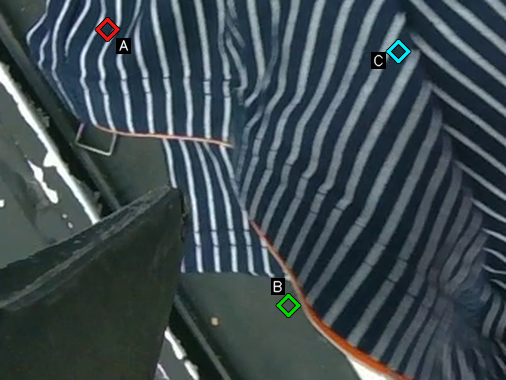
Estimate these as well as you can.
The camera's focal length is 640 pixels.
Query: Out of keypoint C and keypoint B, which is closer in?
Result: keypoint C
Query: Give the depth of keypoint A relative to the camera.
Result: about 20.3 cm
